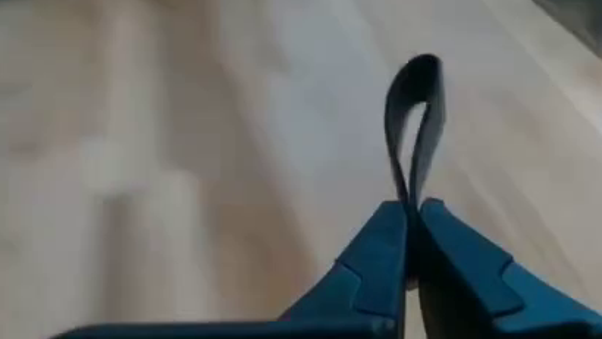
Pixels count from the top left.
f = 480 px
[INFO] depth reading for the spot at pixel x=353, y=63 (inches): 10.0
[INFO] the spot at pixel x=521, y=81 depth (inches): 8.7
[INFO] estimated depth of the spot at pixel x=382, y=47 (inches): 10.1
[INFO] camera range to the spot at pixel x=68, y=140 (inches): 10.3
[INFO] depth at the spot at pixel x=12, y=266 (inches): 8.6
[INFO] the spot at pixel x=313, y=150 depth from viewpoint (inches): 8.8
